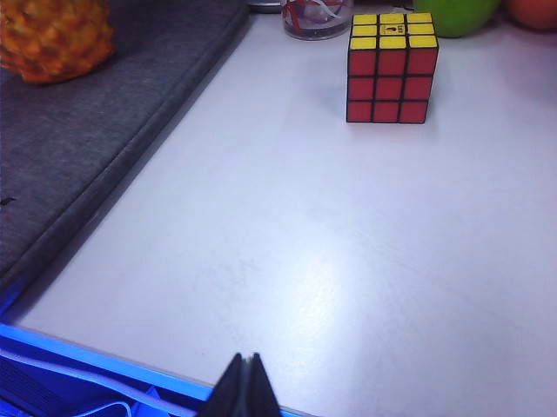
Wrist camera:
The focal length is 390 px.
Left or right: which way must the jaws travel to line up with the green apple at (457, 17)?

right

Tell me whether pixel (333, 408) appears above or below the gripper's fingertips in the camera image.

below

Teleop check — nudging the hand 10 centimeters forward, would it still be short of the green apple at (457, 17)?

yes

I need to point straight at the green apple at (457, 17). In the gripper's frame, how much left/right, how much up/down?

right by 15.7 centimeters; up by 4.1 centimeters

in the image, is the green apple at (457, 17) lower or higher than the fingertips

higher

